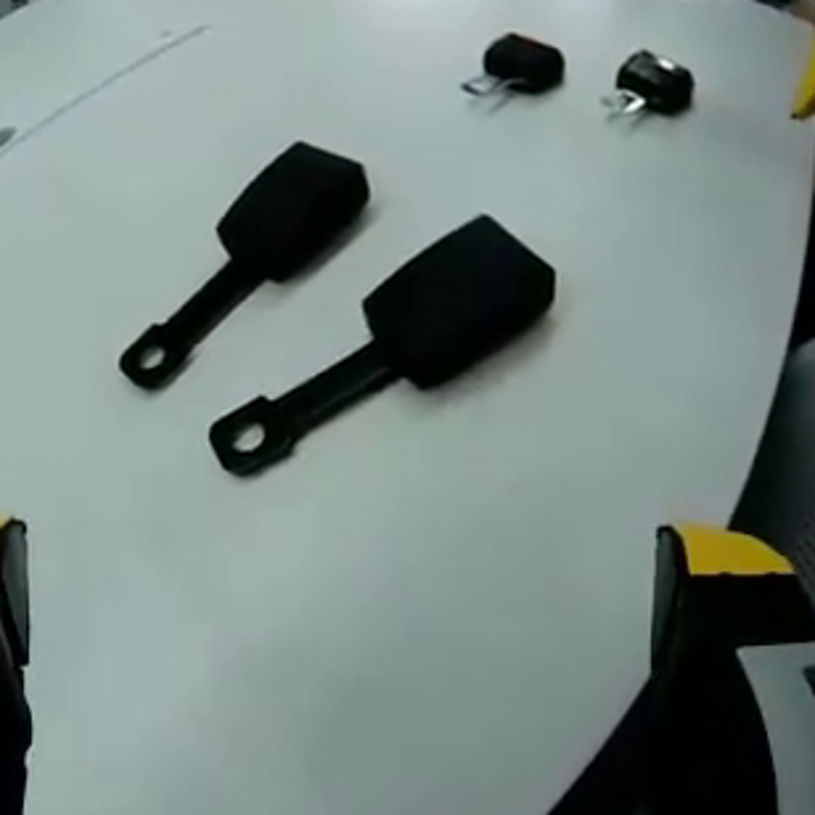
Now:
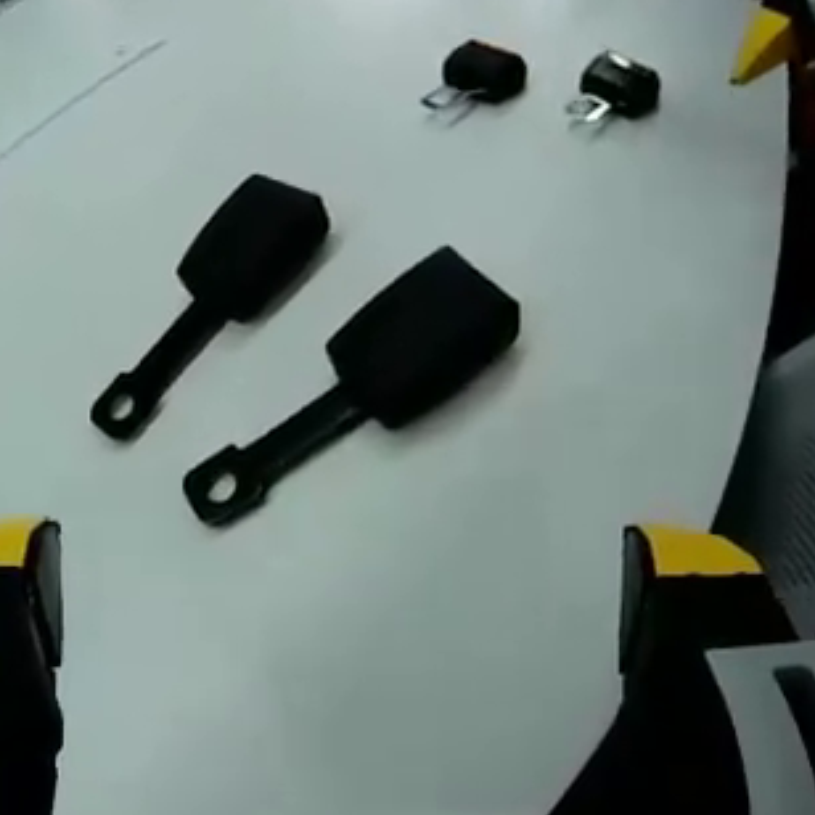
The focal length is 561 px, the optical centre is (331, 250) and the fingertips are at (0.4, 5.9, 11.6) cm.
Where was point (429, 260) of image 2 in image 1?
[468, 227]
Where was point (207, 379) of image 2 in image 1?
[240, 334]
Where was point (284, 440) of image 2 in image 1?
[314, 394]
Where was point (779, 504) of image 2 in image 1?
[799, 487]
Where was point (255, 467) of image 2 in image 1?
[284, 418]
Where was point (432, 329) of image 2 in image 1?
[468, 293]
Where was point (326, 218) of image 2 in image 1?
[367, 187]
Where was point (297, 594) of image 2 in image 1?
[320, 549]
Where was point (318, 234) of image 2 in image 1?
[358, 202]
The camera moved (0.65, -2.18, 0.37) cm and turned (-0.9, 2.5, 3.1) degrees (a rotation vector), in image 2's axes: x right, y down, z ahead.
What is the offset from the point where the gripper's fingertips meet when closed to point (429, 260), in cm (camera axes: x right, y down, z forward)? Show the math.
Match in image 1: (468, 227)
Lens distortion: small
With the camera's turn undone = (468, 227) rotated by (0.9, -2.5, -3.1) degrees = (441, 212)
Shift in y = 212 − 260 = -48 px
Pixels from centre = 212 − 250 = -38 px
Depth = (focal length × move down − pixels from centre × move ahead) / shift = (561 × (-2.18) − (-38) × 0.37) / (-48) = (-1222.98 − (-14.06)) / (-48) = -1208.92 / (-48) = 25.2 cm
Right of the camera = (x − centre x) × depth / focal length = (429 − 331) × 25.2 / 561 = 4.4 cm
Down from the camera = (y − centre y) × depth / focal length = (260 − 250) × 25.2 / 561 = 0.4 cm
From the fingertips = (right, down, depth) − fingertips = (4.4, 0.4, 25.2) − (0.4, 5.9, 11.6) = (4.0, -5.5, 13.6) cm
Would the fingertips close on that exact spot? no
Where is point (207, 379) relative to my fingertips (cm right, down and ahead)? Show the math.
Match in image 1: (240, 334)
Lens distortion: small
With the camera's turn undone = (240, 334) rotated by (0.9, -2.5, -3.1) degrees = (219, 331)
Shift in y = 331 − 379 = -48 px
Pixels from centre = 331 − 250 = 81 px
Depth = (focal length × move down − pixels from centre × move ahead) / shift = (561 × (-2.18) − 81 × 0.37) / (-48) = (-1222.98 − 29.97) / (-48) = -1252.95 / (-48) = 26.1 cm
Right of the camera ≈ -5.9 cm
Down from the camera ≈ 6.2 cm
From the fingertips = (right, down, depth) − fingertips = (-5.9, 6.2, 26.1) − (0.4, 5.9, 11.6) = (-6.3, 0.3, 14.5) cm
Would the fingertips close on that exact spot? no
